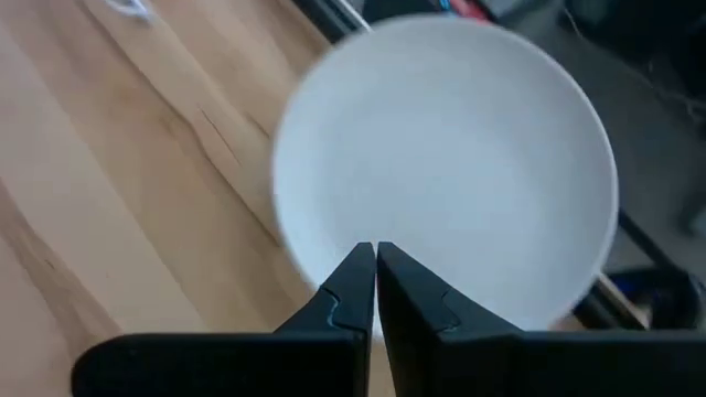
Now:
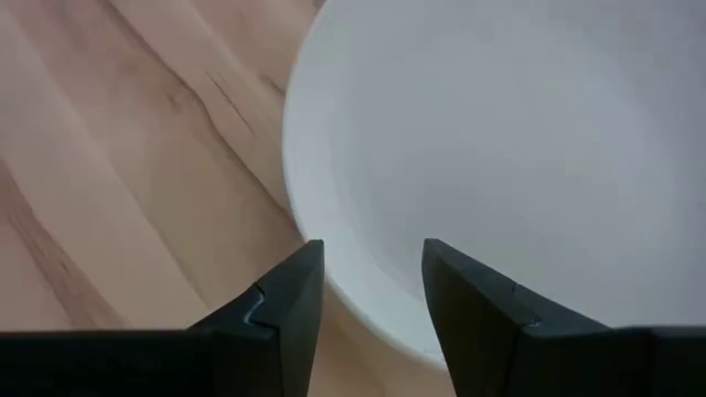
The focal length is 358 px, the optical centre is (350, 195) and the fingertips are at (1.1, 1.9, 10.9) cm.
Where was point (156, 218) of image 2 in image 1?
[146, 225]
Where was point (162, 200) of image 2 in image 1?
[153, 209]
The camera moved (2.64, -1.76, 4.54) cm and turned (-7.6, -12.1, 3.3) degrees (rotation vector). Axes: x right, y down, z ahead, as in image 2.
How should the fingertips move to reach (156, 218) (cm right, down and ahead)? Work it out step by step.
In image 1: (146, 225)
Lens distortion: small
Corrected for the turn = (146, 225) rotated by (7.6, 12.1, -3.3) degrees = (238, 185)
Parallax in x = 238 - 156 = 82 px
Pixels from centre = 238 - 350 = -112 px
Depth = (focal length * move right - pixels from centre * move ahead) / parallax = (358 * 2.64 - (-112) * 4.54) / 82 = (945.12 - (-508.48)) / 82 = 1453.6 / 82 = 17.7 cm
Right of the camera = (x - centre x) * depth / focal length = (156 - 350) * 17.7 / 358 = -9.6 cm
Down from the camera = (y - centre y) * depth / focal length = (218 - 195) * 17.7 / 358 = 1.1 cm
Offset = (right, down, depth) - fingertips = (-9.6, 1.1, 17.7) - (1.1, 1.9, 10.9) = (-10.7, -0.8, 6.8) cm
Would closing now pinch that exact spot? no
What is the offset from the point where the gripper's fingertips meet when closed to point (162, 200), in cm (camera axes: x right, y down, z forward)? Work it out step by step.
In image 1: (153, 209)
Lens distortion: small
Corrected for the turn = (153, 209) rotated by (7.6, 12.1, -3.3) degrees = (242, 170)
Parallax in x = 242 - 162 = 80 px
Pixels from centre = 242 - 350 = -108 px
Depth = (focal length * move right - pixels from centre * move ahead) / parallax = (358 * 2.64 - (-108) * 4.54) / 80 = (945.12 - (-490.32)) / 80 = 1435.44 / 80 = 17.9 cm
Right of the camera = (x - centre x) * depth / focal length = (162 - 350) * 17.9 / 358 = -9.4 cm
Down from the camera = (y - centre y) * depth / focal length = (200 - 195) * 17.9 / 358 = 0.2 cm
Offset = (right, down, depth) - fingertips = (-9.4, 0.2, 17.9) - (1.1, 1.9, 10.9) = (-10.5, -1.7, 7.0) cm
Would closing now pinch that exact spot? no
